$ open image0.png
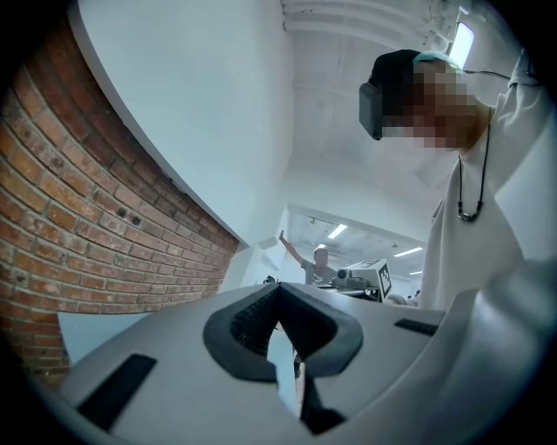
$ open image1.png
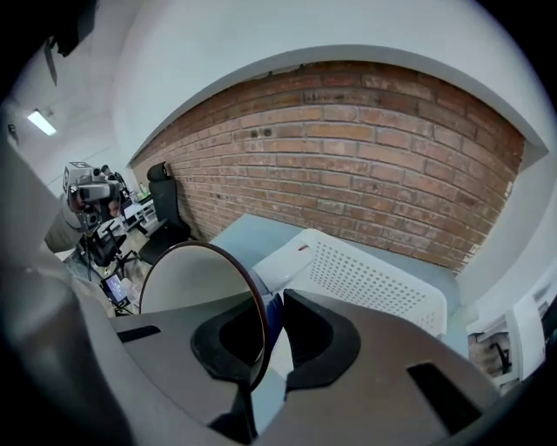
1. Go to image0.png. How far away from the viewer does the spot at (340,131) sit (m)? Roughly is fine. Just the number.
1.6
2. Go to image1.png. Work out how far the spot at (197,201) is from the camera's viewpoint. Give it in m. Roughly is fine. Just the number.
1.1
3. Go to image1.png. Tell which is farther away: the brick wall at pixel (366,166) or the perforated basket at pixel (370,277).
brick wall
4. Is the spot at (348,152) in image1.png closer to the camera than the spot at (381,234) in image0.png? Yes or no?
Yes
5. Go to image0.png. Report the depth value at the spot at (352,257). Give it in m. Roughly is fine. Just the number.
5.2
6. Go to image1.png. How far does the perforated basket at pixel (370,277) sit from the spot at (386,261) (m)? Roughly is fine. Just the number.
0.3
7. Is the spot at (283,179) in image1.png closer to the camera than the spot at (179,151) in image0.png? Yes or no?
No
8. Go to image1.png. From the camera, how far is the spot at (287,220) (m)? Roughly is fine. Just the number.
0.7
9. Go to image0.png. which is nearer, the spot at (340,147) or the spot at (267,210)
spot at (267,210)
